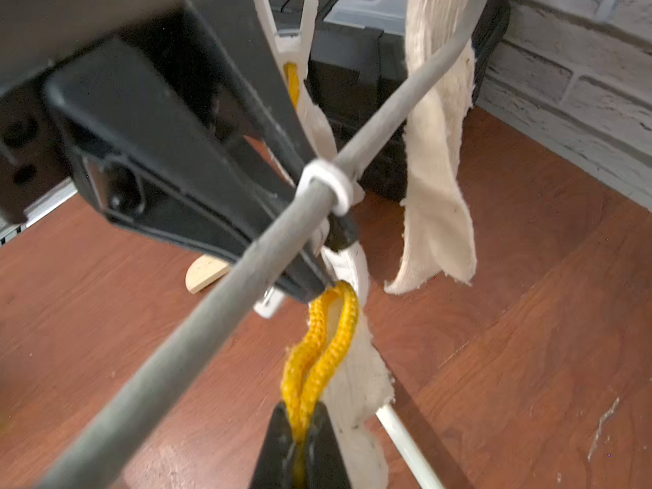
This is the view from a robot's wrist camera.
which of the point at 503,351 and the point at 84,326 does the camera see from farther away
That would be the point at 84,326.

I need to know if the point at 607,455 is closer than 50 cm to the camera.
yes

So which is further, the point at 471,475 or the point at 303,390?
The more distant is the point at 471,475.

How far off is the point at 431,485 from whoever took this picture? A rough figure will do.
The camera is 28 cm from the point at 431,485.

Could you estimate how far the point at 386,441 is from the camera? A rough figure will do.
31 cm.

Kindly provide the distance between the point at 386,441 and the point at 303,390. A rough figure will do.
Roughly 26 cm in a straight line.

